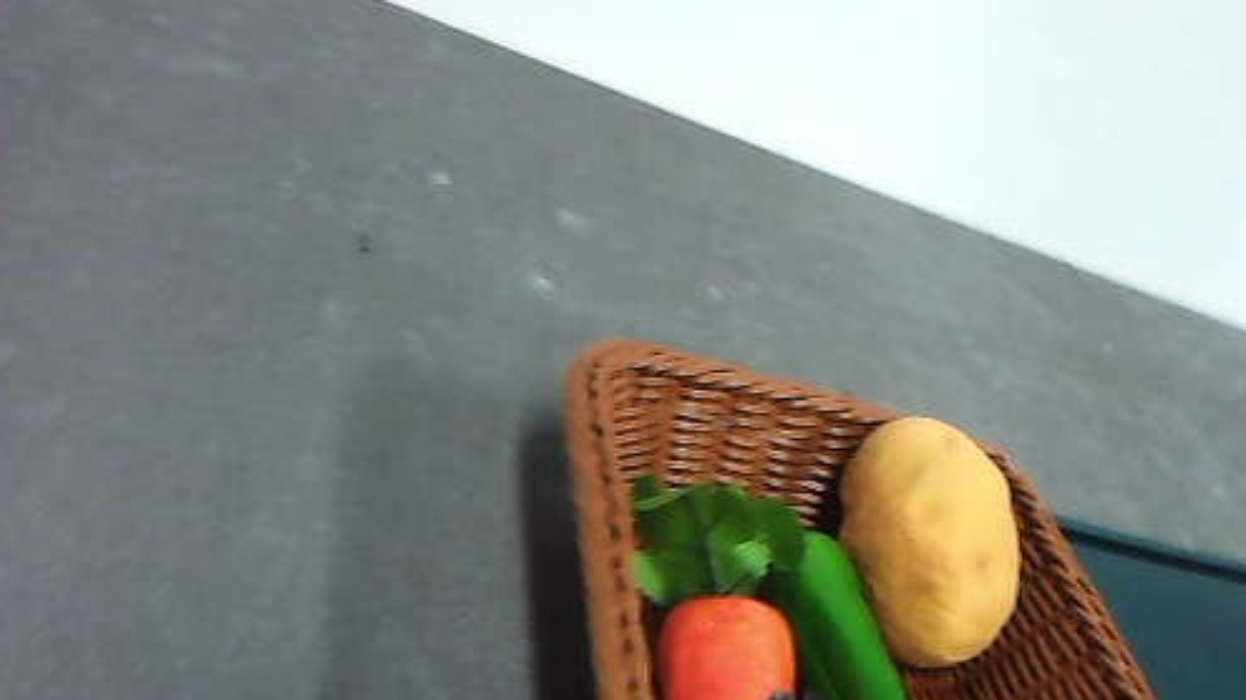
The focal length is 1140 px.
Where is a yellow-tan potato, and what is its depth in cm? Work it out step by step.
Location: (930, 525)
Edges: (886, 427), (984, 645)
Apparent size = sqrt((984 - 886)^2 + (645 - 427)^2) = 239 px
Real size ≈ 8.8 cm
Distance = focal length * real size / apparent size = 1140 * 8.8 / 239 = 42.0 cm
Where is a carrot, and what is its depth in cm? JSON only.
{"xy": [728, 653], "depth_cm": 32.6}
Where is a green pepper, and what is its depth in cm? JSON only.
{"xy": [852, 671], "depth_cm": 36.2}
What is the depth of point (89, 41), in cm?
50.8
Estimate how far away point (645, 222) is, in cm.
62.5
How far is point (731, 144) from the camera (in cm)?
77.6
